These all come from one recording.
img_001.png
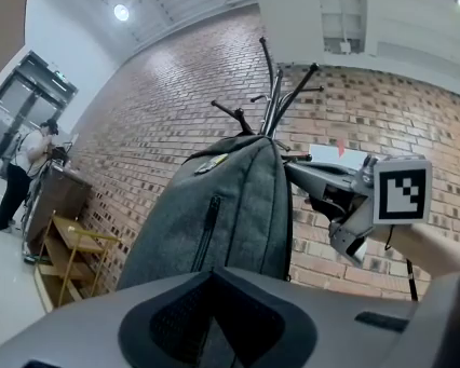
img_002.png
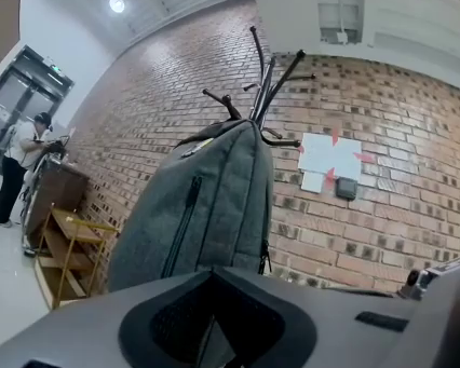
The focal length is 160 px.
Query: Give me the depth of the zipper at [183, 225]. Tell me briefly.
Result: Somewhere near 19.8cm.
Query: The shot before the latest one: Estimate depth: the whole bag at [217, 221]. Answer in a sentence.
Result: It's roughly 20.0cm from the lens.
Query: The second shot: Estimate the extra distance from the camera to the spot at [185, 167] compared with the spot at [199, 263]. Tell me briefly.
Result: Close to 7.2cm.
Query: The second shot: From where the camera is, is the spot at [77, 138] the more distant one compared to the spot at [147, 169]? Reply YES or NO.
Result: YES.
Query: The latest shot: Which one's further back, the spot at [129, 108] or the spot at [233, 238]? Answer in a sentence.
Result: The spot at [129, 108] is further.
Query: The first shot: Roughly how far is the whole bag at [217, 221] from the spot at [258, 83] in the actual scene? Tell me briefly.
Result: About 125.4cm, straight-line.
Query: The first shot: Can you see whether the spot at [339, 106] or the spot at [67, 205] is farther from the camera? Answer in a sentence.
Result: The spot at [67, 205], it's more distant.
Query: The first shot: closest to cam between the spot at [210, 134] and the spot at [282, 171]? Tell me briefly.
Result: The spot at [282, 171].
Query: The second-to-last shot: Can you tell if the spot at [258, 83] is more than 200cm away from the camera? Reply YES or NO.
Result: NO.
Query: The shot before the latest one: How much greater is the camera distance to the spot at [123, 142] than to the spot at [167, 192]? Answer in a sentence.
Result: Depth difference is 121.2cm.
